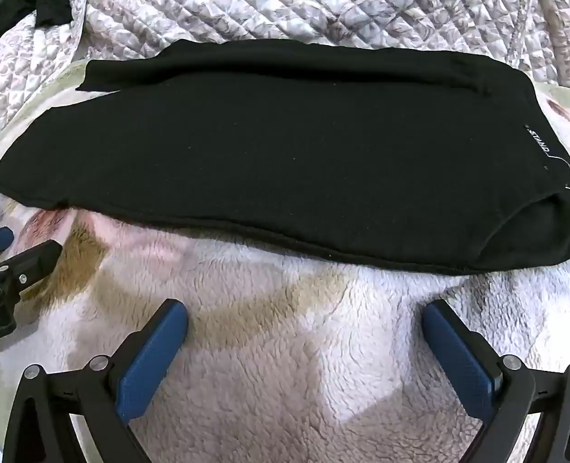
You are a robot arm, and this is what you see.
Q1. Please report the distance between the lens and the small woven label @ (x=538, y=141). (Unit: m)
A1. 0.148

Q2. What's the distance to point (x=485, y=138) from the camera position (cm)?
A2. 15.3

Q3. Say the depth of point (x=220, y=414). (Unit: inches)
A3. 3.1

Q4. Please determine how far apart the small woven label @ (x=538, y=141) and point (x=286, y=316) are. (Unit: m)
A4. 0.233

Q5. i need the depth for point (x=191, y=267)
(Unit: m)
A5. 0.120

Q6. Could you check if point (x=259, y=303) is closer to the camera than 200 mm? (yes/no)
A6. Yes

